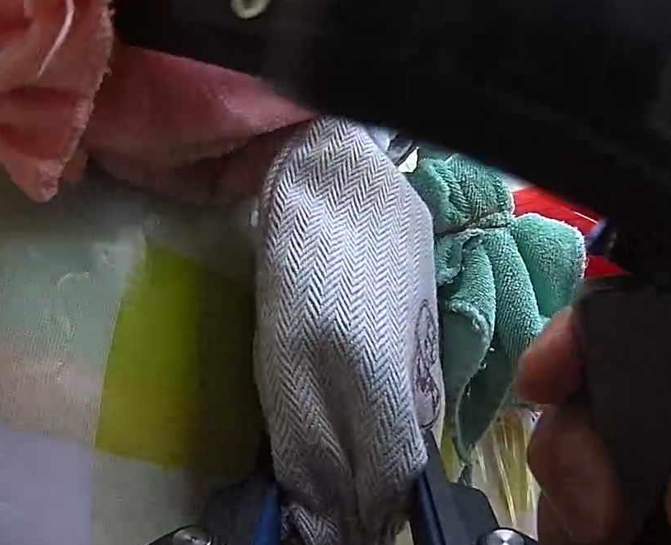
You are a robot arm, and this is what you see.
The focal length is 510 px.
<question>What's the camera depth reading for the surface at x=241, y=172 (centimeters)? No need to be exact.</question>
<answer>13</answer>
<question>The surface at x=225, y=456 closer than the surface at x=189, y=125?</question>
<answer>No.</answer>
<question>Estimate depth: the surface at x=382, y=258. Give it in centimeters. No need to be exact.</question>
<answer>11</answer>
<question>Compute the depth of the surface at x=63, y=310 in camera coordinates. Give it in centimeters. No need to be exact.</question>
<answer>10</answer>
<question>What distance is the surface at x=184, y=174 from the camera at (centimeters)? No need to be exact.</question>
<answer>13</answer>
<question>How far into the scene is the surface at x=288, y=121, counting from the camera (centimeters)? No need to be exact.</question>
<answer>12</answer>
